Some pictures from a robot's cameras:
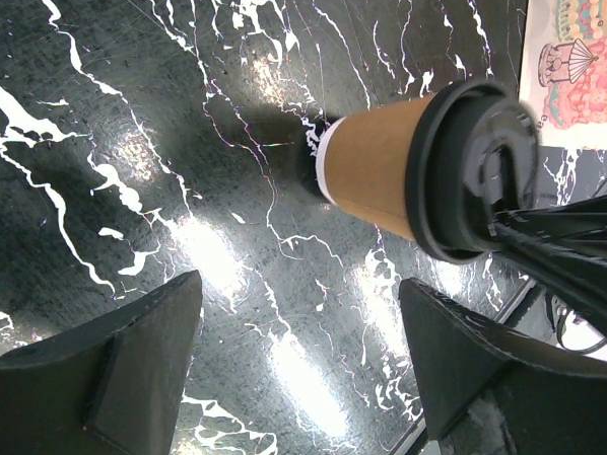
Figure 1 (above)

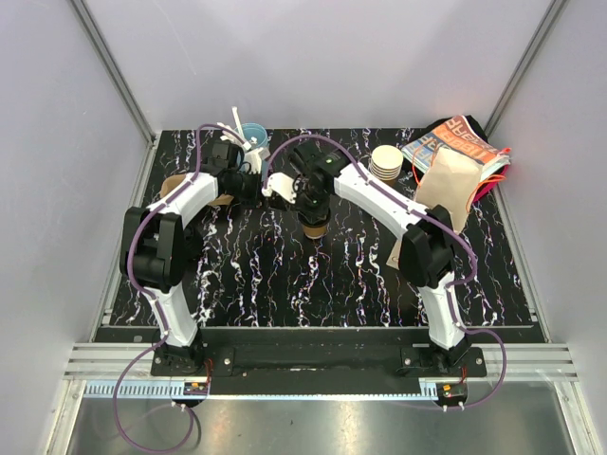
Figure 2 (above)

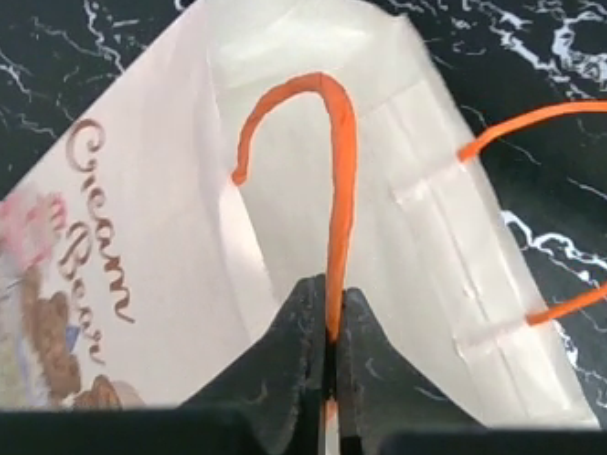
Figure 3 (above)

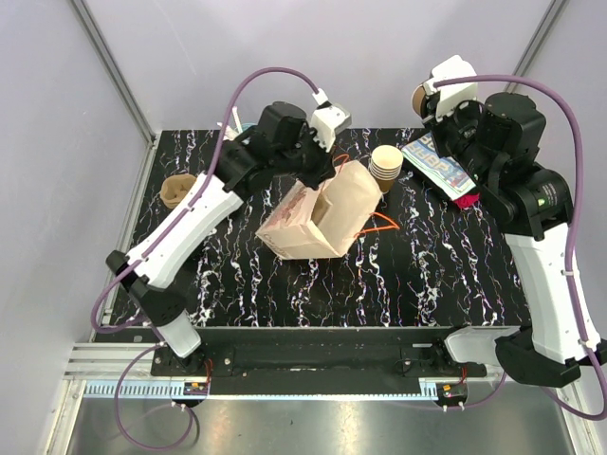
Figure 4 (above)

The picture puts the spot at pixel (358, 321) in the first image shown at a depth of 31.3 cm.
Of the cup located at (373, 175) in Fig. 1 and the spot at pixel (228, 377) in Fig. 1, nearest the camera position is the cup located at (373, 175) in Fig. 1.
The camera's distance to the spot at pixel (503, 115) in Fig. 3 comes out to 49.4 cm.
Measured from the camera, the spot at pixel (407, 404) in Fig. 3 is 8.4 cm away.
